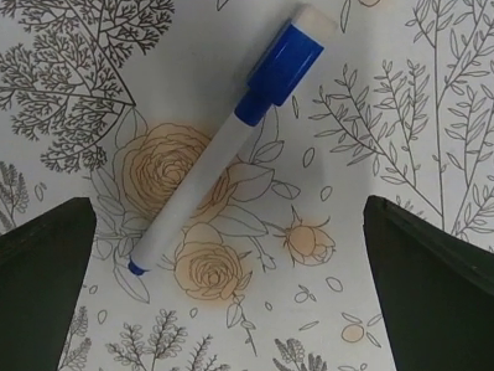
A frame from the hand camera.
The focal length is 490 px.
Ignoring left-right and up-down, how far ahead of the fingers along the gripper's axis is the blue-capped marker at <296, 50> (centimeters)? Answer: 3 cm
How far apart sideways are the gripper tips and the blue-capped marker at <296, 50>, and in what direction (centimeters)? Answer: 2 cm right
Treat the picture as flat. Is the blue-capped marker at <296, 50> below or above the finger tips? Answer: above
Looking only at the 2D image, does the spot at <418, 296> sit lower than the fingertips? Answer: yes
